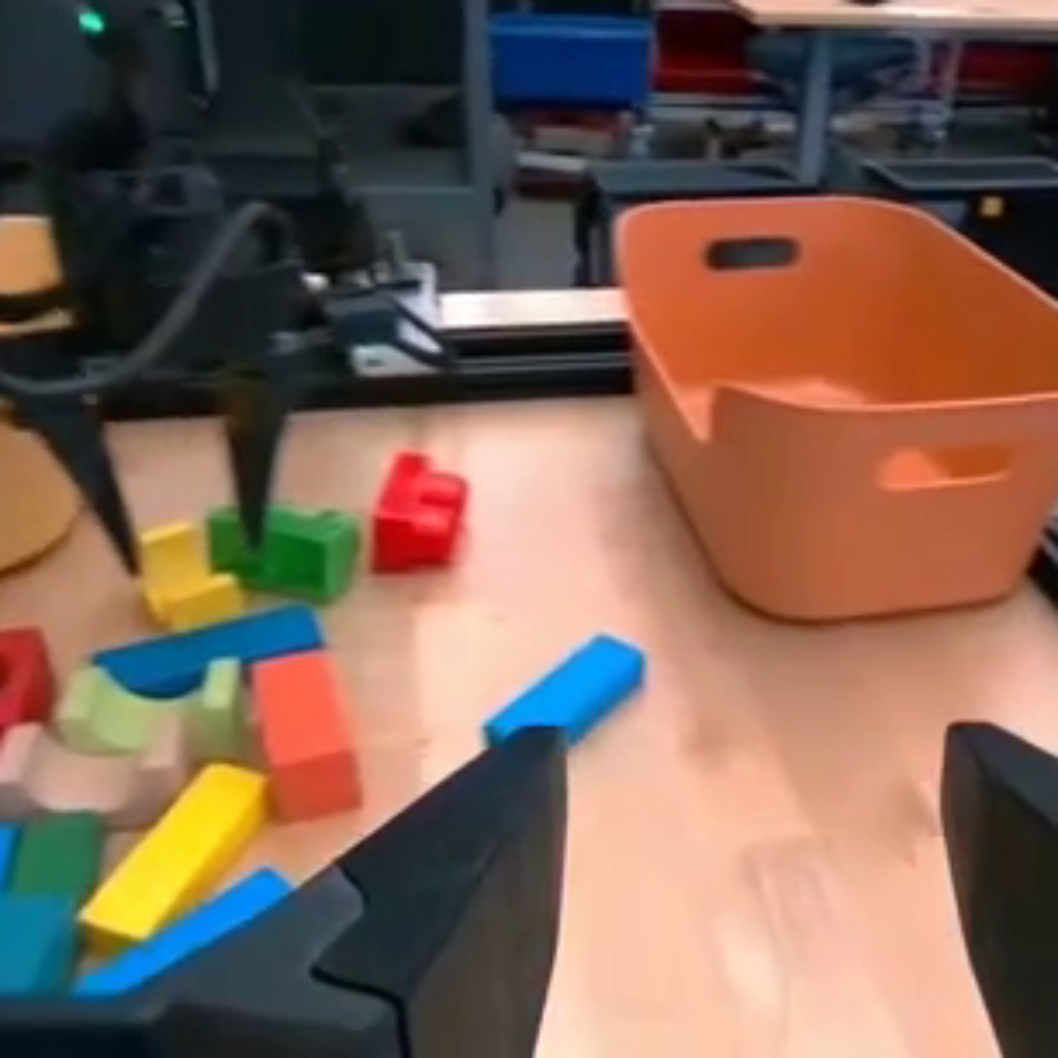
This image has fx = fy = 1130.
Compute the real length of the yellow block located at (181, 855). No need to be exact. ~7 centimeters
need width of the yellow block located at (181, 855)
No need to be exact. ~3 centimeters
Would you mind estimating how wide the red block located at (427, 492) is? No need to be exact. ~4 centimeters
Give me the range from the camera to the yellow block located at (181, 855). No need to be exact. ~37 centimeters
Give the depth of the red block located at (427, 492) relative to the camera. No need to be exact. ~55 centimeters
